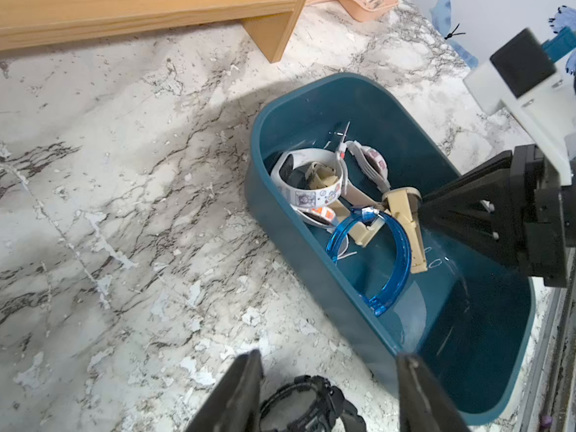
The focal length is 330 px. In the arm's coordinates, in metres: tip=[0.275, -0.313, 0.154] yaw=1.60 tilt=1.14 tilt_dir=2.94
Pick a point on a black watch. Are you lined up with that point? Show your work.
Black watch: pixel (300, 412)
Going straight down, the gripper lands at: (224, 401)
Offset right in the picture ≈ 0.032 m
Offset up in the picture ≈ -0.007 m
Picture right, in the arm's axes = (cos(yaw), sin(yaw)) = (cos(1.60), sin(1.60)) = (-0.029, 1.000)
Picture up, in the arm's axes = (-sin(yaw), cos(yaw)) = (-1.000, -0.029)
Move = offset right × picture right + offset up × picture up = 0.032 × (-0.029, 1.000) + (-0.007) × (-1.000, -0.029) = (0.006, 0.032) m
Goal = tip + move = (0.275, -0.313) + (0.006, 0.032) = (0.281, -0.281) m
Distance to move = √(0.006² + 0.032²) = 0.033 m
Lined up (within 0.02 m)? 0.033 ≥ 0.02, so no
